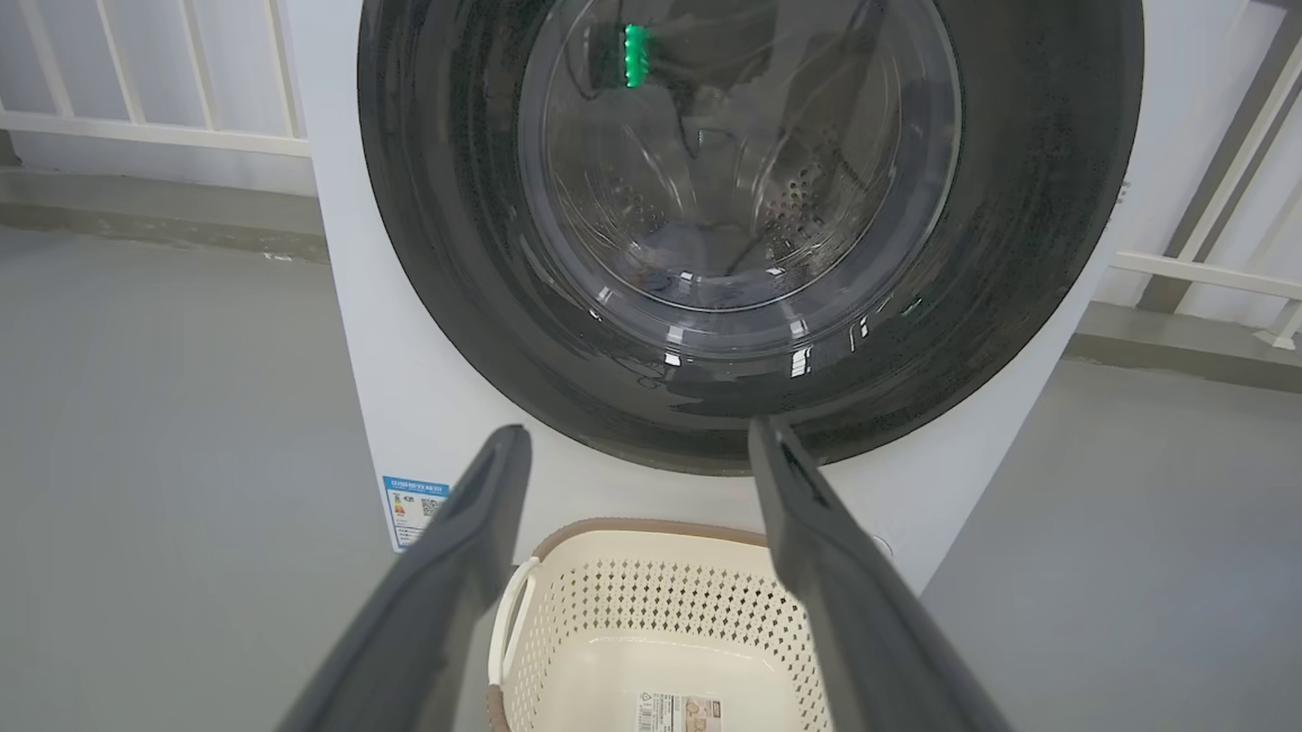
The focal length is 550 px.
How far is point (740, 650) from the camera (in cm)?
54.3
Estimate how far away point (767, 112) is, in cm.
37.9
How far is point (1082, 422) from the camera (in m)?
1.01
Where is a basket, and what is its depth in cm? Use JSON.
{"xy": [659, 609], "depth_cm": 54.6}
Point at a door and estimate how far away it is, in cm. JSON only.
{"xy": [1041, 169], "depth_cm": 33.1}
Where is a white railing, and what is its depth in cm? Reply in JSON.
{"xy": [117, 131], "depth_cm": 104.7}
